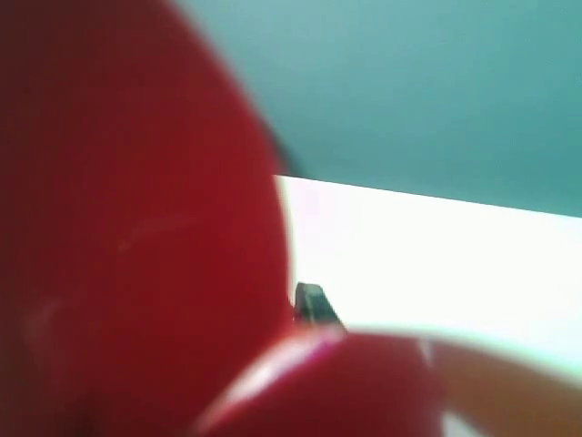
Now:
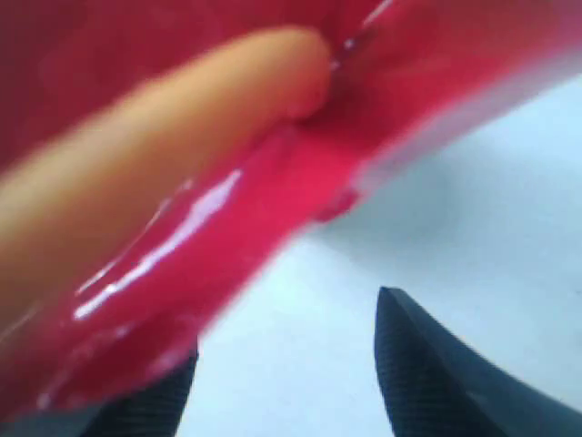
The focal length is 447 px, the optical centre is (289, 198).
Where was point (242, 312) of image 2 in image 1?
out of view
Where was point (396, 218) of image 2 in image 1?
out of view
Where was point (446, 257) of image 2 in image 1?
out of view
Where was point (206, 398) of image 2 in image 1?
out of view
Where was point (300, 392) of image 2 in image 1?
out of view
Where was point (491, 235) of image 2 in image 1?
out of view
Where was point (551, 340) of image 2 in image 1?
out of view
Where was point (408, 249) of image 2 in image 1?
out of view
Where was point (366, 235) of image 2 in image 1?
out of view
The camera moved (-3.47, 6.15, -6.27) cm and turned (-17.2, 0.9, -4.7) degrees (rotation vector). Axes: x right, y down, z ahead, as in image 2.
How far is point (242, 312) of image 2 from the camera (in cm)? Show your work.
In image 1: out of view, so can't triangulate
Estimated depth: about 30.4 cm
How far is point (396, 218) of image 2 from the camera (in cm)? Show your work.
In image 1: out of view, so can't triangulate
Estimated depth: about 31.8 cm
